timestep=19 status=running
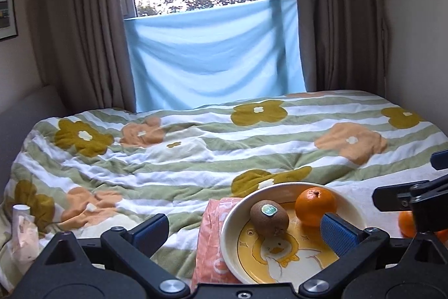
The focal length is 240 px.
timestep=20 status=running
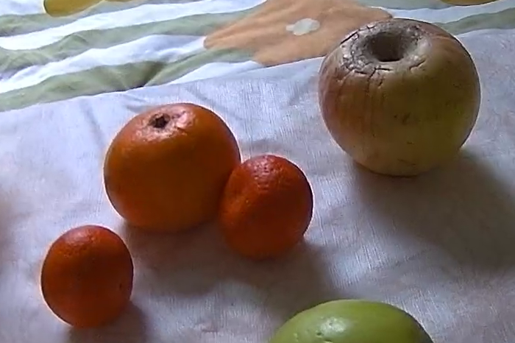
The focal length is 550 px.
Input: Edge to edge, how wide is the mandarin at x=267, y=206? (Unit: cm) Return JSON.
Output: {"estimate_cm": 3.5}
